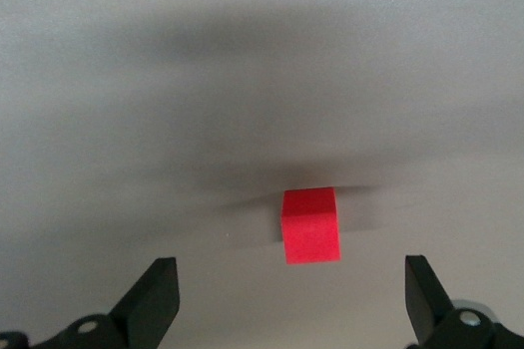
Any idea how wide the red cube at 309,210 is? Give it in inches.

1.4 in

